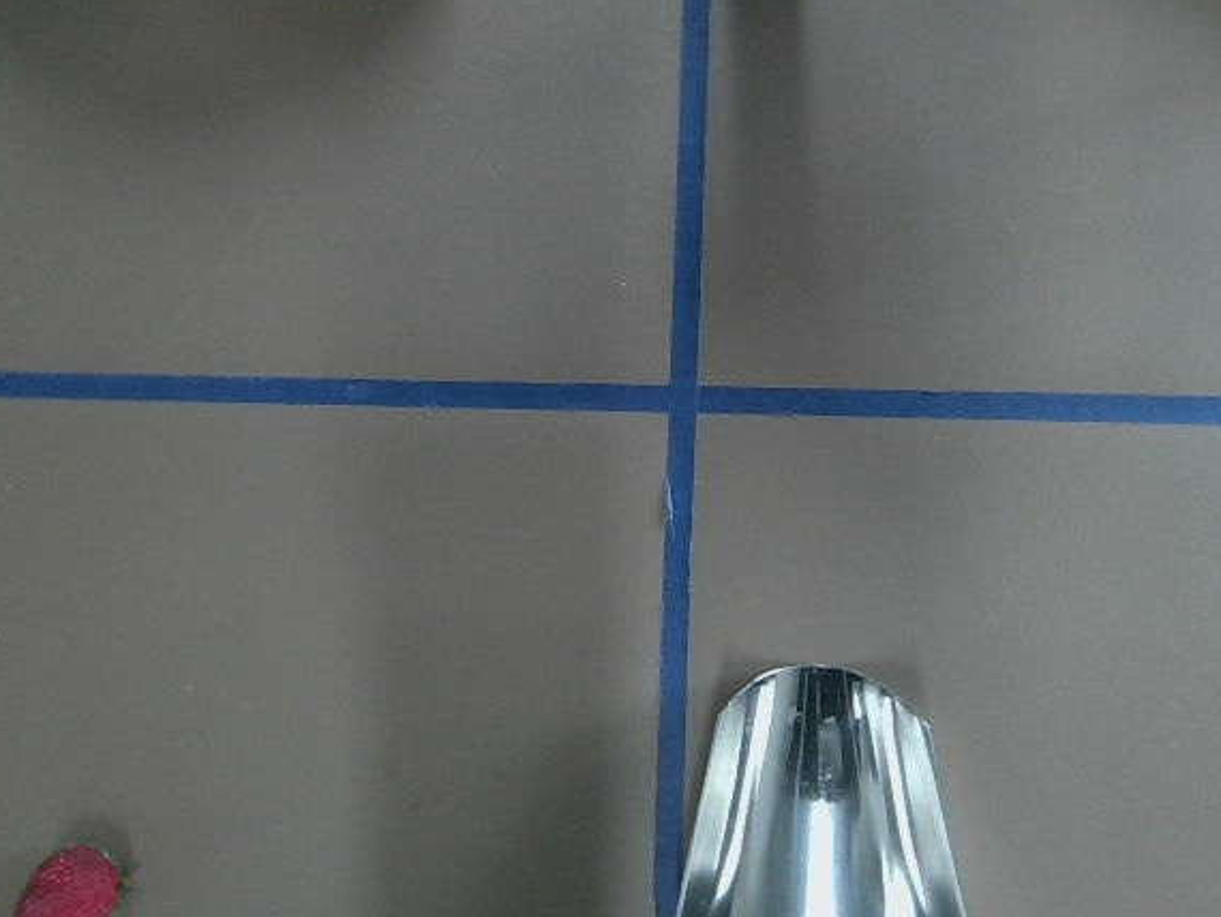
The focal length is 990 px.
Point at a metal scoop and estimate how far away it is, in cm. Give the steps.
Position in the image: (819, 879)
Edge pixels: (695, 827), (943, 827)
Apparent size = 943 - 695 = 248 px
Real size ≈ 8.5 cm
Depth = focal length × real size / apparent size = 990 × 8.5 / 248 = 33.9 cm
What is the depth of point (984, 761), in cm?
35.4
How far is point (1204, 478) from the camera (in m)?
0.351
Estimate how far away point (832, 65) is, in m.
0.363
